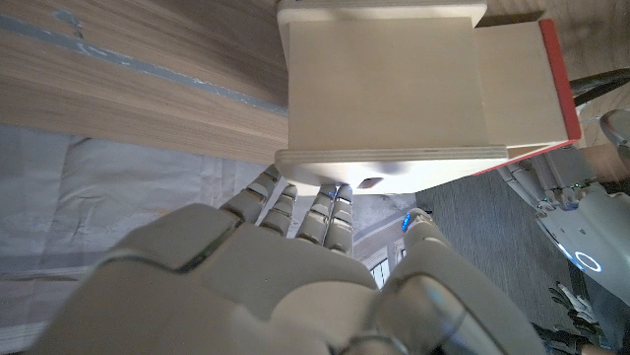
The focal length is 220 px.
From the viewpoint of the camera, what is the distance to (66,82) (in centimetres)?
28.2

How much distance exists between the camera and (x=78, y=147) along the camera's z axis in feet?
1.51

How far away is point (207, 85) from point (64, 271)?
47.6 centimetres

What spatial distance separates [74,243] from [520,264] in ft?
7.32

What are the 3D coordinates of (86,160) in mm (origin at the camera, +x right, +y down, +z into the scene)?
(-493, -49, 464)

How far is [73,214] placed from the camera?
449mm

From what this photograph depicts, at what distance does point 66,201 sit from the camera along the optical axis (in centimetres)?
44.7

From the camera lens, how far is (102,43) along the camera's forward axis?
0.22 m

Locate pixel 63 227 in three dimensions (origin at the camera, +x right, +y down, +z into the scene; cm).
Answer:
(-51.4, 7.8, 44.1)

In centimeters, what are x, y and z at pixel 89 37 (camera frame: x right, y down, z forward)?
(-22.7, -13.4, 21.6)

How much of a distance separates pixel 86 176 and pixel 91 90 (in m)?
0.27

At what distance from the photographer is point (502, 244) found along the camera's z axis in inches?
63.69

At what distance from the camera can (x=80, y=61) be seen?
0.807 feet

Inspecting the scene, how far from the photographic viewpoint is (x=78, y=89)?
0.965 feet

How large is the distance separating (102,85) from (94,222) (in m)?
0.32

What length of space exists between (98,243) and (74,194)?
0.10m

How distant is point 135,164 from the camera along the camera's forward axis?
0.50m
